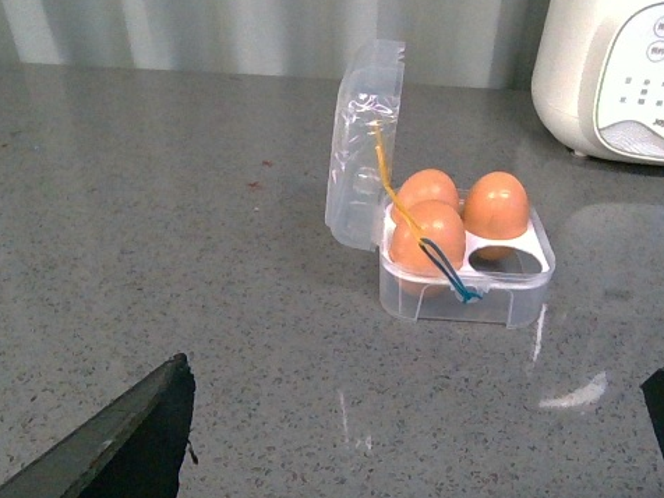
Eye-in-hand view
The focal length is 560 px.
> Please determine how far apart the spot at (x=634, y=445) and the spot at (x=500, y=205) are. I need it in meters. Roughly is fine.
About 0.15m.
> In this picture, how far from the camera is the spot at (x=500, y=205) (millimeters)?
The depth is 334mm.
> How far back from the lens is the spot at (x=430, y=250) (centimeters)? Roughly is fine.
Maybe 30cm.
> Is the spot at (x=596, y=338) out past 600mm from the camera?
No.
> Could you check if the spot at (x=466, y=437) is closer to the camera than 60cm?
Yes.
